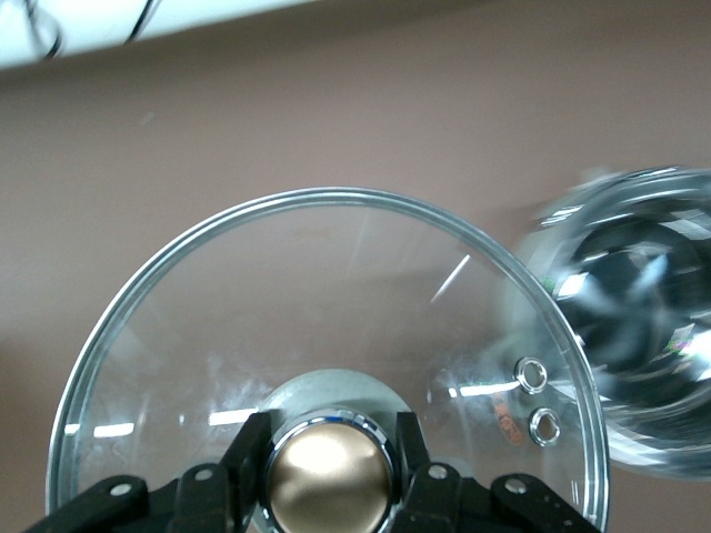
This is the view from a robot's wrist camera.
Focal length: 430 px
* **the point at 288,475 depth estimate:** 0.129 m
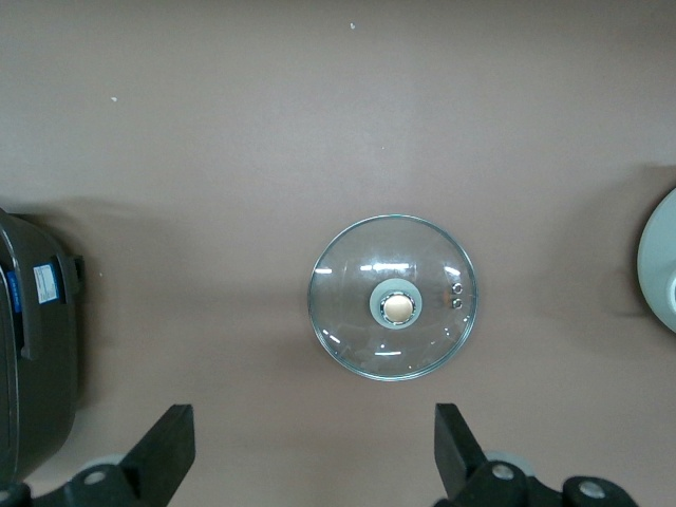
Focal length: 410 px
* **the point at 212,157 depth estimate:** 0.557 m
